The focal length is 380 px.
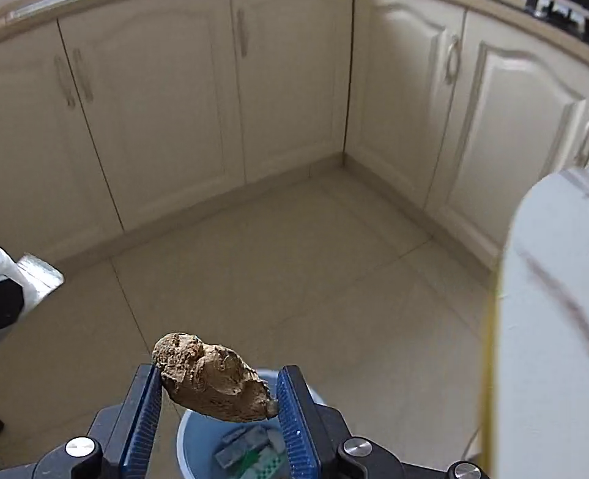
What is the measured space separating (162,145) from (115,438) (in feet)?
3.311

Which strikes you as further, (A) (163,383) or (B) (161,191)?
(B) (161,191)

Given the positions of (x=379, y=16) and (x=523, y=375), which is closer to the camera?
(x=523, y=375)

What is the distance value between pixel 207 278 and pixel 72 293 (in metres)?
0.420

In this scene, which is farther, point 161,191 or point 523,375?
point 161,191

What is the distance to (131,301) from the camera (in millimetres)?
985

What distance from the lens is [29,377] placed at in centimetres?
77.7

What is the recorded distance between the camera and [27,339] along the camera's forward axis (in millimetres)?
858

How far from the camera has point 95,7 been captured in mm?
638

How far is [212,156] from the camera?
1.109m

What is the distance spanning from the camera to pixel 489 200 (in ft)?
3.169

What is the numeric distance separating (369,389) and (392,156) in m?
0.755

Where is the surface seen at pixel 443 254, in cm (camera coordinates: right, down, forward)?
(49.8, 4.0, 119.6)

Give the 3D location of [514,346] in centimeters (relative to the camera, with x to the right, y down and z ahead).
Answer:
(10.0, 4.3, 14.3)

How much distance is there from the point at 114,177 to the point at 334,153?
2.684ft

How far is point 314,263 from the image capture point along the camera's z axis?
3.708ft

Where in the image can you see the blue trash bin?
[195,473]

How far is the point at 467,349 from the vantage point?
3.103 ft
